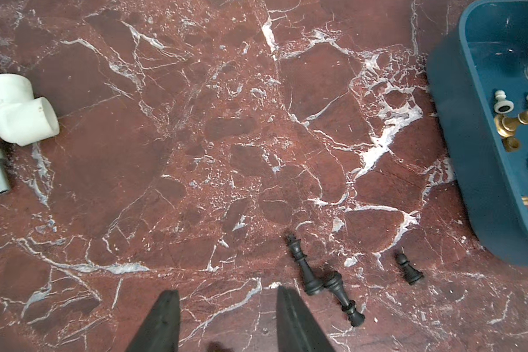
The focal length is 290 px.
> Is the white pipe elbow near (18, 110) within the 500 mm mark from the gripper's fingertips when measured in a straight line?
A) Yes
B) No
A
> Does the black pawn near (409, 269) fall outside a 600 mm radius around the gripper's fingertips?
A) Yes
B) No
B
